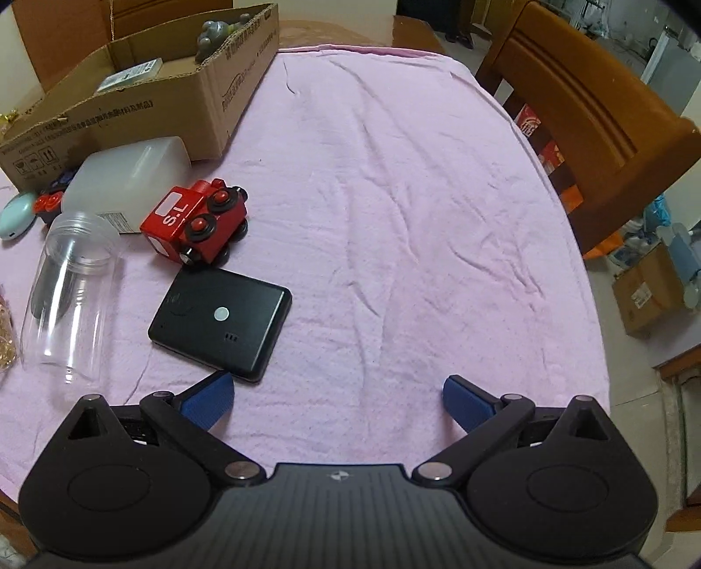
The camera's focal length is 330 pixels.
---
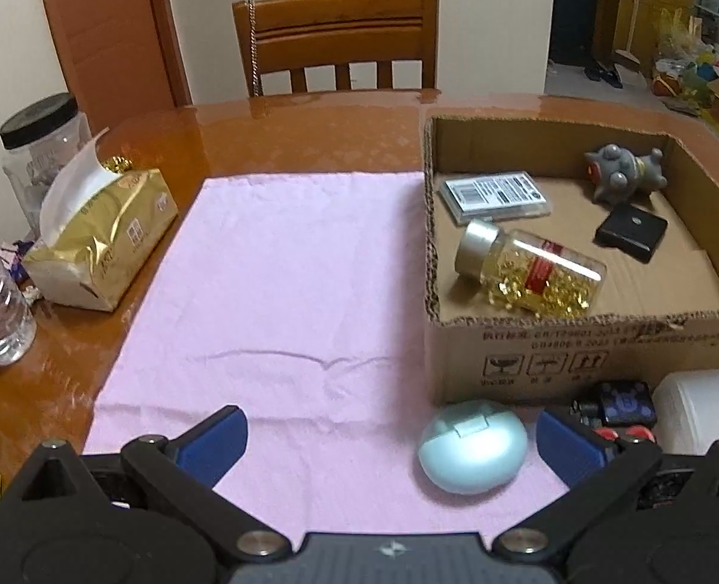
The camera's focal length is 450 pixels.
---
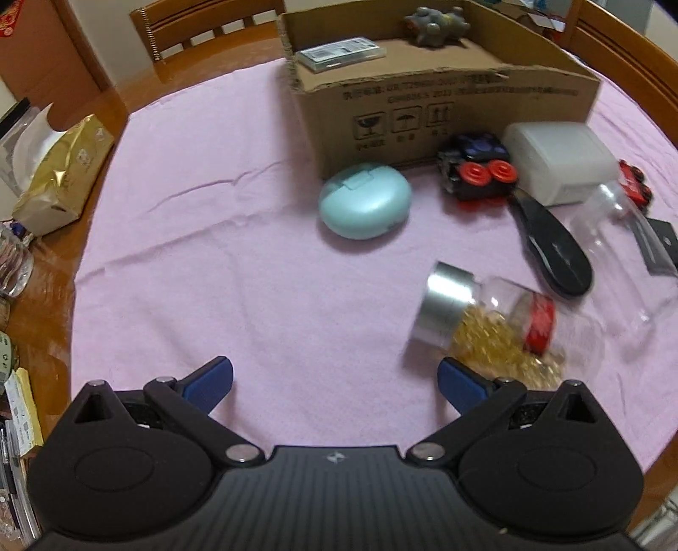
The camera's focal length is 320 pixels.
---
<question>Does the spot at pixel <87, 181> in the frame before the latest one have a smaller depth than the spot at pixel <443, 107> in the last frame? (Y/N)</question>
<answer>N</answer>
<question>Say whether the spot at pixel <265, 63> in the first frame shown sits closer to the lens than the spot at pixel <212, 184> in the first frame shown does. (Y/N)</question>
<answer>N</answer>
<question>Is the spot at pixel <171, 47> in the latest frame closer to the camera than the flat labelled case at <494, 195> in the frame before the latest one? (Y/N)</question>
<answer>N</answer>
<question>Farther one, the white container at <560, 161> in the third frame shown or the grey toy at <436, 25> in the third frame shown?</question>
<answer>the grey toy</answer>
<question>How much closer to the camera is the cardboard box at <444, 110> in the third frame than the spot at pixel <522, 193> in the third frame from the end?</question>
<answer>0.041 m</answer>
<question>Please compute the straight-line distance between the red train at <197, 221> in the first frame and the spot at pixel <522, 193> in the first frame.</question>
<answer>0.226 m</answer>
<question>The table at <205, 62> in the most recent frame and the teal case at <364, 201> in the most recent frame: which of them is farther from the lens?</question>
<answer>the table</answer>
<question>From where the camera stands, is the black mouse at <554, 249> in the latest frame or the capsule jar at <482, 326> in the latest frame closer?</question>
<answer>the capsule jar</answer>
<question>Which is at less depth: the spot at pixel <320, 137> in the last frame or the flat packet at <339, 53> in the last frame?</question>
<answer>the spot at pixel <320, 137> in the last frame</answer>
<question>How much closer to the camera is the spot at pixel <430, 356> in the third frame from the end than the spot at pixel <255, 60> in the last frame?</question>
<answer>0.185 m</answer>
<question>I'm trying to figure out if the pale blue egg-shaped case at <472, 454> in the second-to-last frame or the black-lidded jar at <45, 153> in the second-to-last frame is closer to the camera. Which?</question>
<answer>the pale blue egg-shaped case</answer>
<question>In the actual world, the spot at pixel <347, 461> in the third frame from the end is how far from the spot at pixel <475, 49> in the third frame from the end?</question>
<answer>3.518 m</answer>
